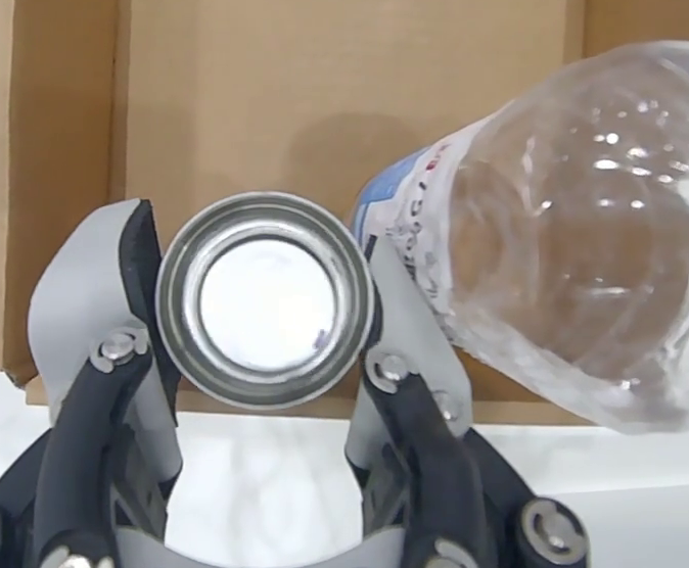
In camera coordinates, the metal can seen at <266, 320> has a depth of 10 cm.
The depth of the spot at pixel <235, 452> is 22 cm.
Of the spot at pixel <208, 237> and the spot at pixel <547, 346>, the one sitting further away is the spot at pixel <208, 237>.
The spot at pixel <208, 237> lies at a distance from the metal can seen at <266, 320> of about 2 cm.
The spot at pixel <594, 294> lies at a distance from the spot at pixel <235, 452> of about 18 cm.
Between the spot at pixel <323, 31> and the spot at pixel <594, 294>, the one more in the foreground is the spot at pixel <594, 294>.
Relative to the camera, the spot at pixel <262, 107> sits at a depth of 20 cm.
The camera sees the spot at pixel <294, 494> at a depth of 22 cm.
